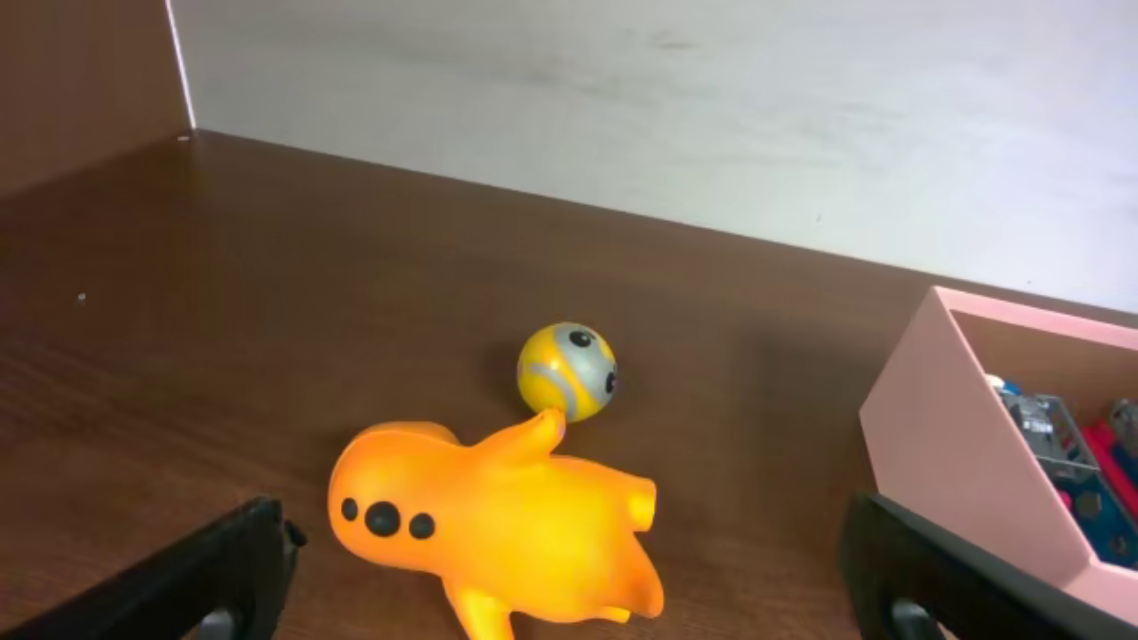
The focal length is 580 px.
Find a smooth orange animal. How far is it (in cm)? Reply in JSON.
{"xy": [504, 516], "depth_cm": 21.5}
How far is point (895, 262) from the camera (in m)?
0.59
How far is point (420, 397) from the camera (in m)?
0.34
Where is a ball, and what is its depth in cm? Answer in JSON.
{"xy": [566, 363], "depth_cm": 30.7}
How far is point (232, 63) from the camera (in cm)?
60.8
